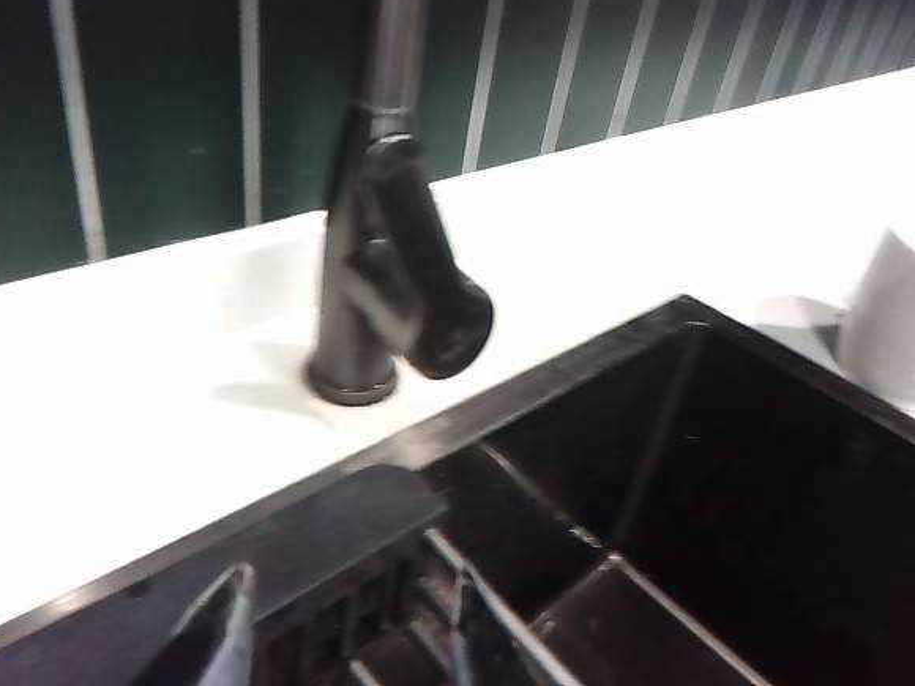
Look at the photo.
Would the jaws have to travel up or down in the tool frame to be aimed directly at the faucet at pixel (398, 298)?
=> down
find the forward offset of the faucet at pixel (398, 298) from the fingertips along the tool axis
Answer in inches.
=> 7.2 inches
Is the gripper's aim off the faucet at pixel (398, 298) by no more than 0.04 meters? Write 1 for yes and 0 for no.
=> 0
